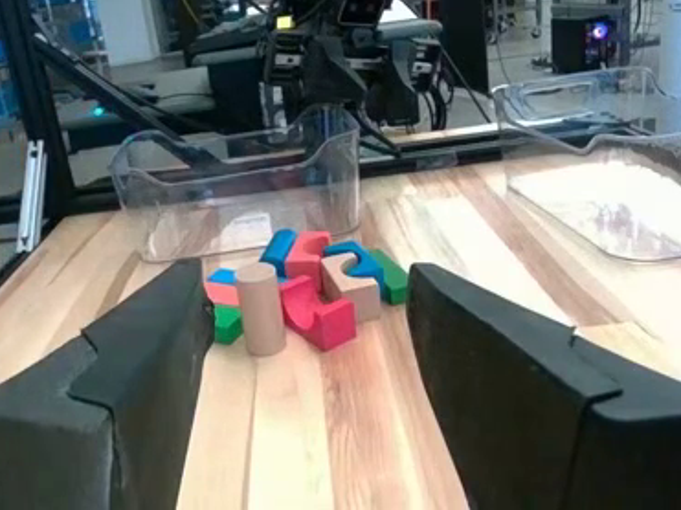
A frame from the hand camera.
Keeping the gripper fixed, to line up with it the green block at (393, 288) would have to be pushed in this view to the left.
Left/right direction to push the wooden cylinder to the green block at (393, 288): right.
